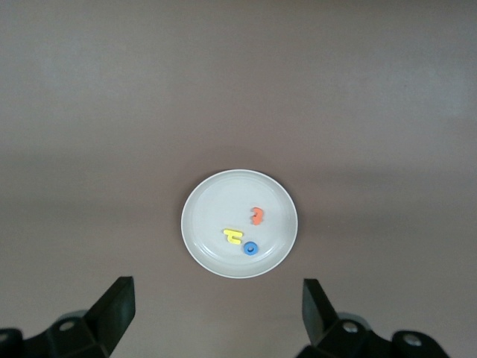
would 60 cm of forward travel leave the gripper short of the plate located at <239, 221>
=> No
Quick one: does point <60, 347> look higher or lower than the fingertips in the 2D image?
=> Lower
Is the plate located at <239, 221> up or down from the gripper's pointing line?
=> Down
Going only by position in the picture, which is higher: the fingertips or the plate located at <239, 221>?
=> The plate located at <239, 221>
